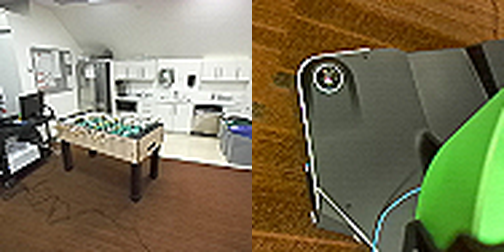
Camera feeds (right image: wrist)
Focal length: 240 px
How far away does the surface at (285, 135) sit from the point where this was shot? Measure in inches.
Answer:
27.2
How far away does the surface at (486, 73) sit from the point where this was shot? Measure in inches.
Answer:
22.3
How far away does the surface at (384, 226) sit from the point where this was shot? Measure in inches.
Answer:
15.7
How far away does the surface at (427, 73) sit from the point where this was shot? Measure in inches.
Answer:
21.3
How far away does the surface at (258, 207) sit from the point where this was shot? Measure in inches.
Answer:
25.6
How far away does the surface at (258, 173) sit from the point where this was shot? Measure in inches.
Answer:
26.1
